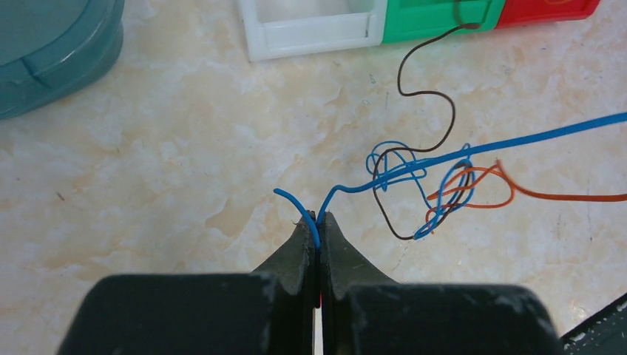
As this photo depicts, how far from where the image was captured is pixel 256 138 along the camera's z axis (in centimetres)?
28.8

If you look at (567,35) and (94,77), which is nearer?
(94,77)

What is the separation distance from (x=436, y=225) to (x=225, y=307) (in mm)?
300

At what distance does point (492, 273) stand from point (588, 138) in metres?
0.193

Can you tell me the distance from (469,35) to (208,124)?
28.7 cm

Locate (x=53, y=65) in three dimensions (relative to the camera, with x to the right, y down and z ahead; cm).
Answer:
(-15.9, -6.7, 18.9)

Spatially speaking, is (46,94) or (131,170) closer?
(46,94)

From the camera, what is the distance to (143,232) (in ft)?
0.860

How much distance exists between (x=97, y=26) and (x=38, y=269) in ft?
0.624

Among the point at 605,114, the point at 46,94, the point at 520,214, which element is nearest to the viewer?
the point at 46,94

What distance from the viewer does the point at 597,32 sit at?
372 millimetres

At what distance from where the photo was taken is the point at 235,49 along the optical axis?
11.64 inches

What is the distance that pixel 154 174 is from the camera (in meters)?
0.269

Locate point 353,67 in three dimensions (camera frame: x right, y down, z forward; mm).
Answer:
(34, -108, 313)

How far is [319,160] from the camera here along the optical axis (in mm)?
296

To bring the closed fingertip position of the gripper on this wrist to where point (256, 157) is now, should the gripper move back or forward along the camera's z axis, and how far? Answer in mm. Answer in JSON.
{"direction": "forward", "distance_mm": 137}

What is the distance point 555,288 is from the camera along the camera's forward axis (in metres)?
0.320

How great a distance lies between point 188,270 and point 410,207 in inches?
8.12

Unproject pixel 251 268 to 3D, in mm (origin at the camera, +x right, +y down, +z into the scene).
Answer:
(-57, 78, 273)

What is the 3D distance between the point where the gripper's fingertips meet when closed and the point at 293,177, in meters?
0.143

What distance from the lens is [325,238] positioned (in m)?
0.105

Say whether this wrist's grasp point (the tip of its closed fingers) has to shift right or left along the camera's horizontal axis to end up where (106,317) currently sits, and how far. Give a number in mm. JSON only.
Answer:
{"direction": "left", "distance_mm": 21}

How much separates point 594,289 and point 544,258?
0.065m

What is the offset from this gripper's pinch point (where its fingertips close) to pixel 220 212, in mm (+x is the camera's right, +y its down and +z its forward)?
(-84, 11, 126)

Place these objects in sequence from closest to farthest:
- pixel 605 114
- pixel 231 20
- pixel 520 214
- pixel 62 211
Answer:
1. pixel 62 211
2. pixel 231 20
3. pixel 520 214
4. pixel 605 114

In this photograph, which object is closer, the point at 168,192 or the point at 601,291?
the point at 168,192

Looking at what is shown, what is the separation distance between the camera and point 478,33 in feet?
1.127
